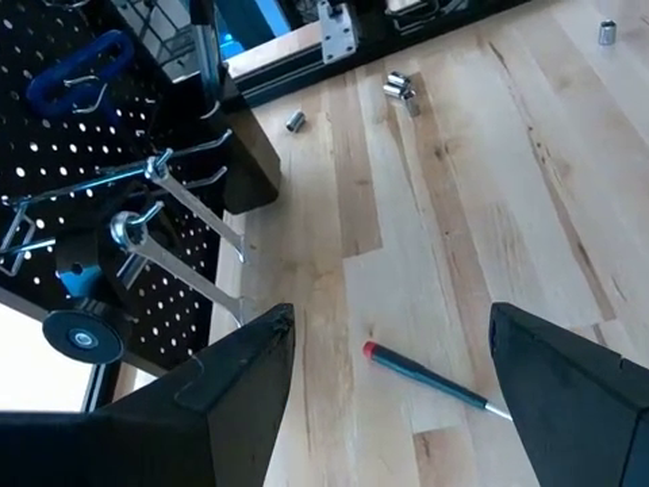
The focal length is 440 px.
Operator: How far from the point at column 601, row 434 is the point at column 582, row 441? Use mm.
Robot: 5 millimeters
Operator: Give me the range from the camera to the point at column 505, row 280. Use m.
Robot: 0.370 meters
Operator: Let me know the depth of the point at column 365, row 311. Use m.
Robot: 0.412 meters
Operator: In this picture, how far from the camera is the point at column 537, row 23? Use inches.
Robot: 21.1 inches
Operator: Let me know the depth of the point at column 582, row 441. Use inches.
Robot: 2.7 inches
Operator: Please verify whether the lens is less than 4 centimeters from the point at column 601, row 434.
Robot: no
